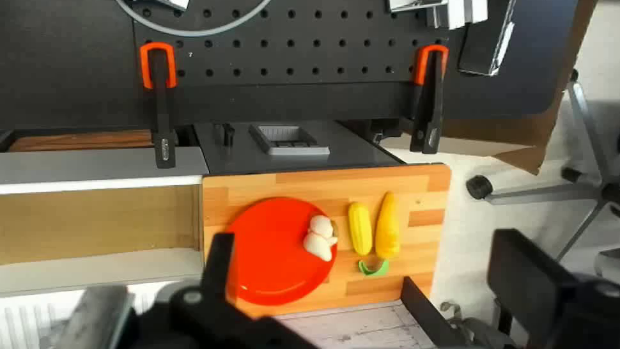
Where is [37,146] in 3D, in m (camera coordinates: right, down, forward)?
(-0.487, -0.051, 0.820)

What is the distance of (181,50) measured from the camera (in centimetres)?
43.3

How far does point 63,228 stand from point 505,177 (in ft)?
4.538

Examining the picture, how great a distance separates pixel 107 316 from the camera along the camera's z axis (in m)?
0.100

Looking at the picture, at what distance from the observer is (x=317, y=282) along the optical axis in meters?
0.740

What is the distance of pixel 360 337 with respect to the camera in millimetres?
759

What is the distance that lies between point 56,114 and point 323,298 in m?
0.511

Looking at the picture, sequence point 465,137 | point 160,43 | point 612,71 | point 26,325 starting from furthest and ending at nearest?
1. point 612,71
2. point 465,137
3. point 26,325
4. point 160,43

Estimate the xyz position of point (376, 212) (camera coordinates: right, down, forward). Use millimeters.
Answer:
(105, 61, 751)

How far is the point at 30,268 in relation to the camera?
702mm

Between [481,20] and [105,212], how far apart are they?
22.99 inches

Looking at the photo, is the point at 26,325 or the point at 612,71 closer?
the point at 26,325

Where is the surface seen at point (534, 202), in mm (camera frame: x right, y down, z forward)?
(761, 96, 1630)

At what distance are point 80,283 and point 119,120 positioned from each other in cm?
36.6

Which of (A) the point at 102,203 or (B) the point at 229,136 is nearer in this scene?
(A) the point at 102,203

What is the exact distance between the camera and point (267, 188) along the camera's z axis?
0.682 metres

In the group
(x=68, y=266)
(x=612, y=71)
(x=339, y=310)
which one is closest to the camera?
(x=68, y=266)

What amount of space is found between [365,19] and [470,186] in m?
1.210

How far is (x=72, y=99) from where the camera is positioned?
0.421 meters

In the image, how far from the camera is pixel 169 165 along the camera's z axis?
421 mm

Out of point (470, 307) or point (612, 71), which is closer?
point (612, 71)

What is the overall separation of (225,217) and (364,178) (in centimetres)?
21.7

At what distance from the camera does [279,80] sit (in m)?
0.468
